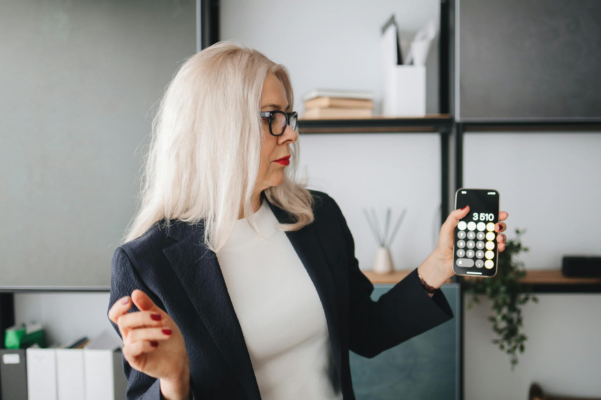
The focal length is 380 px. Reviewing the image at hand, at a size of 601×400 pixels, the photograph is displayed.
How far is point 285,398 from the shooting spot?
821mm

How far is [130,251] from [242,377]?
330 millimetres

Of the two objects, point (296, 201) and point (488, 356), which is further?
point (488, 356)

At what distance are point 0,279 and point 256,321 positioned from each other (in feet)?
3.62

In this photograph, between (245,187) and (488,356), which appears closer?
(245,187)

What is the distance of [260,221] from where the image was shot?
0.93m

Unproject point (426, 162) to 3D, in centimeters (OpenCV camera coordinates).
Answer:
(55, -16, 167)

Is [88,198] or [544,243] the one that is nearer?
[88,198]

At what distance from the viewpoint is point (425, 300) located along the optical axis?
867mm

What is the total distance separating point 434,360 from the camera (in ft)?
4.51

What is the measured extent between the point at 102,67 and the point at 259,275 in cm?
100

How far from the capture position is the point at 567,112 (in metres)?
1.30

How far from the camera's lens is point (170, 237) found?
82 centimetres

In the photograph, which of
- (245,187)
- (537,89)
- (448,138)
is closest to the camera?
(245,187)

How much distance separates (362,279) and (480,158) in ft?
3.29

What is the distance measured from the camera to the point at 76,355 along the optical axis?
139 cm

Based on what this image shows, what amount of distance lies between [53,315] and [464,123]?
189 cm

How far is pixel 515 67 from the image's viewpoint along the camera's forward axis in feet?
4.23

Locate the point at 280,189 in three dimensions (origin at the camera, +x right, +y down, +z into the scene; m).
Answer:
(-0.05, -0.03, 1.01)

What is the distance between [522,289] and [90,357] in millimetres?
1584

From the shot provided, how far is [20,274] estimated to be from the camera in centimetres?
134

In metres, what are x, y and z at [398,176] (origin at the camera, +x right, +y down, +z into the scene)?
(0.43, -0.10, 1.68)

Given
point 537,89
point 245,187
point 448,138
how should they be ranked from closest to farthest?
point 245,187 < point 537,89 < point 448,138
